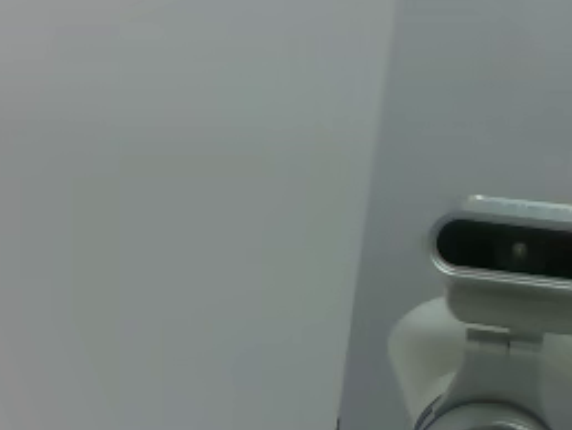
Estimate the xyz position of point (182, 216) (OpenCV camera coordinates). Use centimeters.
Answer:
(-6.9, 0.1, 90.4)

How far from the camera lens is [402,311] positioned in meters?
1.424

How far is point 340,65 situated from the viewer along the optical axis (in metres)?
0.904

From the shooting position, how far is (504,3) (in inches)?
56.24

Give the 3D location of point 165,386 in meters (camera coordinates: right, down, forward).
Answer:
(-0.082, 0.116, 0.905)

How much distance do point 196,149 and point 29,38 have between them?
132 millimetres

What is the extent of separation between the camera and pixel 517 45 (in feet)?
4.692

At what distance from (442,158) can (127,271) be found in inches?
23.55

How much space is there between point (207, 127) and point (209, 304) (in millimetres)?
119

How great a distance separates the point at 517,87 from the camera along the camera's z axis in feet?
4.694

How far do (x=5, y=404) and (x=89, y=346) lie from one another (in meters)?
0.070

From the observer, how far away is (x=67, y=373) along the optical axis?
90.5 cm

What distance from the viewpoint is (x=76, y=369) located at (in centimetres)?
90.5

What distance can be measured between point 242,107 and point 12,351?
0.226 m

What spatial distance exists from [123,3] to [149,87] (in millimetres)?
58

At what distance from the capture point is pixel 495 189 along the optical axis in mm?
1432

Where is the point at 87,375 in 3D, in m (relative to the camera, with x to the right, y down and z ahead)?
(-0.134, 0.109, 0.905)

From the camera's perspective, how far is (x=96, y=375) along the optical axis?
35.63 inches
